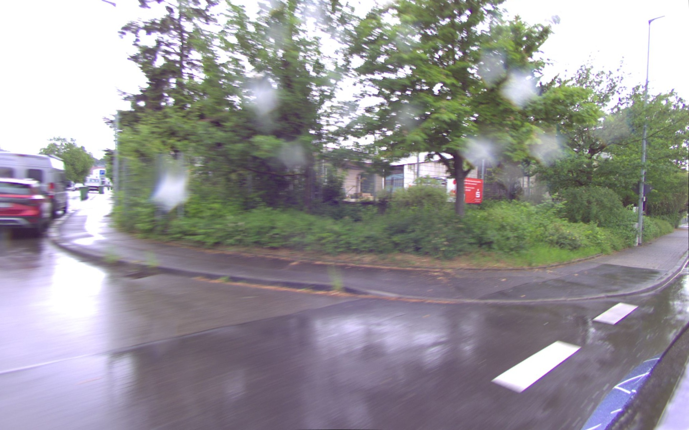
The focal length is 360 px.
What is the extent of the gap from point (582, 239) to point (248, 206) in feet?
34.0

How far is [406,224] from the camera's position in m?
8.91

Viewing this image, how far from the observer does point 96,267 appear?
22.5 feet

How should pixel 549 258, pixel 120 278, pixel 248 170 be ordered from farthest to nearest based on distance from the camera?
pixel 248 170 > pixel 549 258 > pixel 120 278

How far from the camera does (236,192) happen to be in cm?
1053

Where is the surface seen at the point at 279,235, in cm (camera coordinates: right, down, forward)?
(-142, 56, 839)

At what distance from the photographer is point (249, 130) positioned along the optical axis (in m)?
8.78

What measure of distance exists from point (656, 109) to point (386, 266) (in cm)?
1352

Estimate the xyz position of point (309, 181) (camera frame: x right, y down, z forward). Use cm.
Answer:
(-103, -95, 1204)

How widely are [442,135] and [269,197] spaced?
530 centimetres

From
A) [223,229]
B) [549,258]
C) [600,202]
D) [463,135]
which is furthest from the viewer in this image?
[600,202]

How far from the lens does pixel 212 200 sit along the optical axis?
985cm

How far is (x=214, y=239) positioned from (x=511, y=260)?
7.21 metres

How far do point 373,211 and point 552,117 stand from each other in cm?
565

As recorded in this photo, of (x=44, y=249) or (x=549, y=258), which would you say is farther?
(x=549, y=258)

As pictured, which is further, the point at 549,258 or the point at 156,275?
the point at 549,258

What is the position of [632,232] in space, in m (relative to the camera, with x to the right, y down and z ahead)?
(12.36, 0.86, 15.03)

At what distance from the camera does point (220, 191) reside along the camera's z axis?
1033 centimetres

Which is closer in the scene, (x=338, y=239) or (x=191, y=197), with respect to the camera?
(x=338, y=239)

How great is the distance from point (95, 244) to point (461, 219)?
9.17m

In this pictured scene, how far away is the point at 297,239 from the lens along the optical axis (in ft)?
27.0

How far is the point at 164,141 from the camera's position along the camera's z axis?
13229 mm

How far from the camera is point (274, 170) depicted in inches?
449
